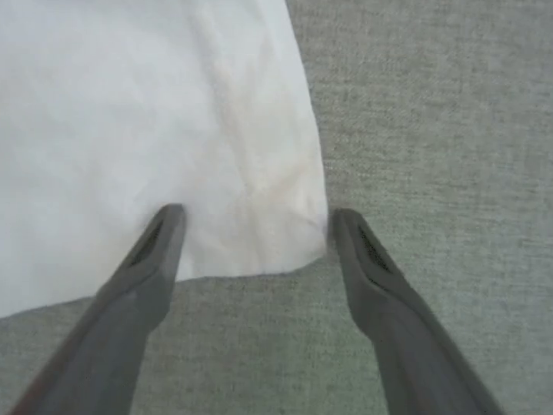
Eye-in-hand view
Does the spot at (506,122) fall at a range of less than 5 centimeters from the camera?
=> No.
The spot at (402,173) is how far from the spot at (464,29), in centimeters? Just the number.
=> 4.5
What is the Euclidean distance between the spot at (551,207) and the spot at (506,122), in centimeters? Just the number.
=> 2.9
Need depth of the spot at (402,173) from the camera. In centimeters, please. Just the number.
=> 11.4
